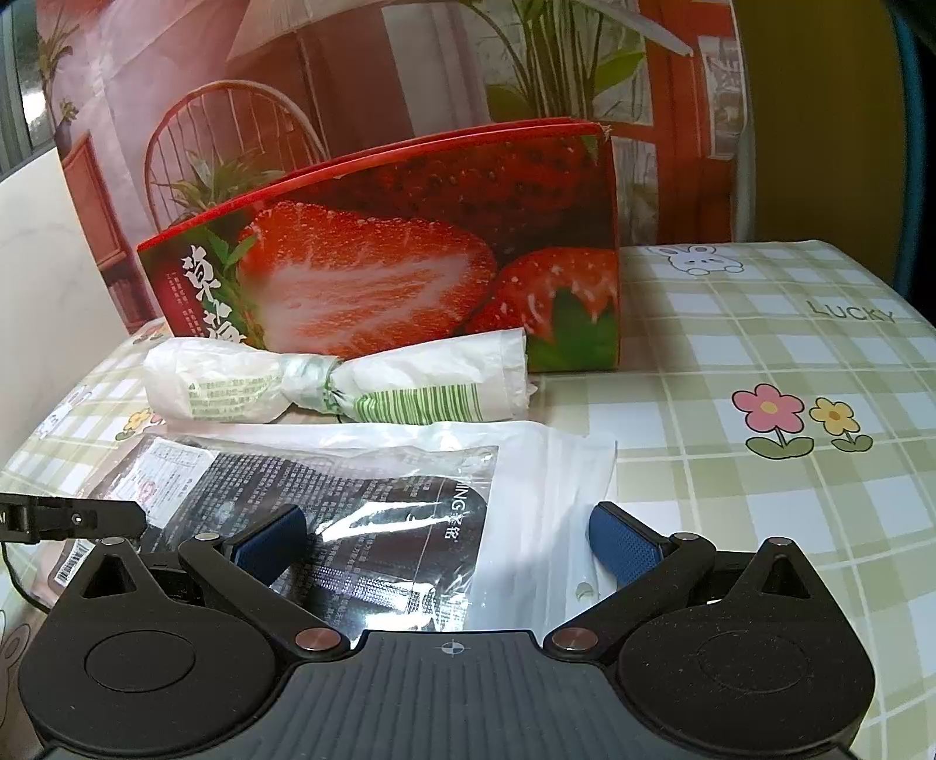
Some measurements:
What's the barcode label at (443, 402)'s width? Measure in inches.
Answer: 0.7 in
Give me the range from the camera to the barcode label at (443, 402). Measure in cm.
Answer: 20.9 cm
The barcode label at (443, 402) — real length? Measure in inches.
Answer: 2.5 in
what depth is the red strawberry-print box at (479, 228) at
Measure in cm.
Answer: 19.5 cm
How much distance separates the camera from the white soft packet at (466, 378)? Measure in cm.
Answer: 20.5 cm
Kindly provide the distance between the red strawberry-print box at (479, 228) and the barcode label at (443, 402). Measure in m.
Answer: 0.085 m
